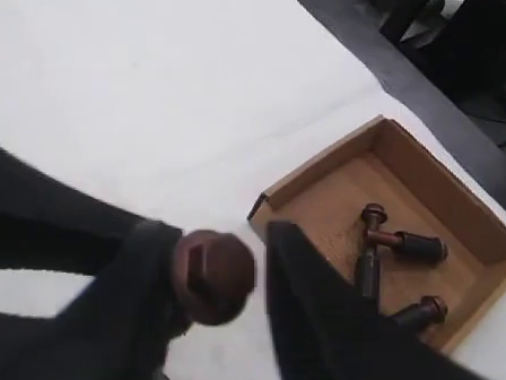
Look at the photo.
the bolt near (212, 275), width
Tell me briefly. I'd say 1.8 centimetres.
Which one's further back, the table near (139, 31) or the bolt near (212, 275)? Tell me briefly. It would be the table.
